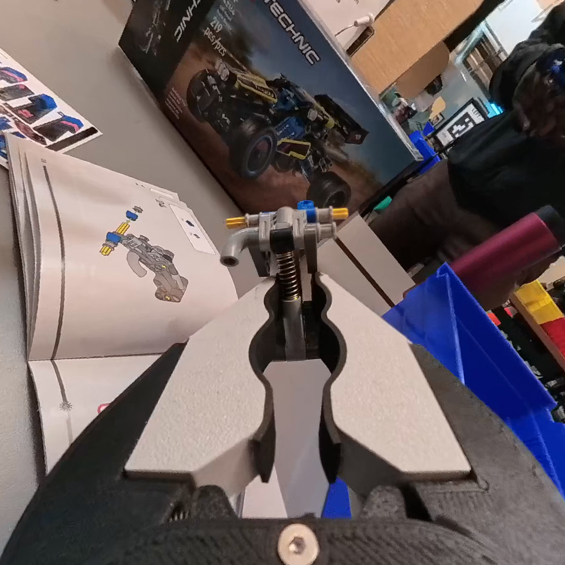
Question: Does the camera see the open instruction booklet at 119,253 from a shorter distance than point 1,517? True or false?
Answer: False.

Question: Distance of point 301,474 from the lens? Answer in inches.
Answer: Somewhere near 7.9in.

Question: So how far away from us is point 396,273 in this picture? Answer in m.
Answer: Looks like 0.572m.

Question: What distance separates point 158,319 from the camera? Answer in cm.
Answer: Close to 17.6cm.

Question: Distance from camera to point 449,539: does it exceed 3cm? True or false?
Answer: True.

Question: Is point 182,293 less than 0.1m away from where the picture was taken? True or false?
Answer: False.

